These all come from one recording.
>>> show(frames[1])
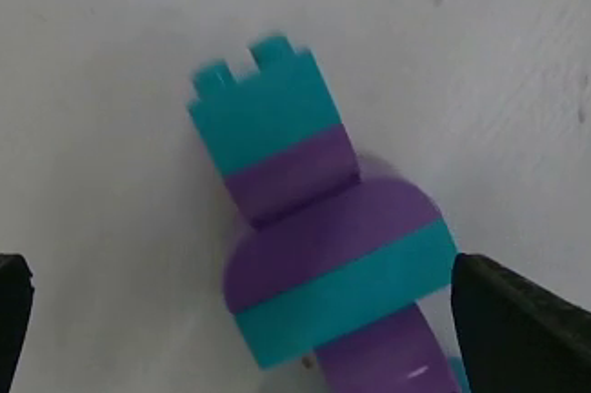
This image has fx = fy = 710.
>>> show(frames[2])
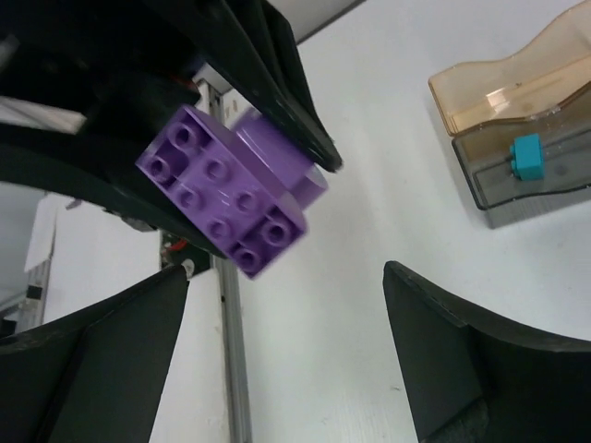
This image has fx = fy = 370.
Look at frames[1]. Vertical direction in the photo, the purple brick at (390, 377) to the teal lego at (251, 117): up.
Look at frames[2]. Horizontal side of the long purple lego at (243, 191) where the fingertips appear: right
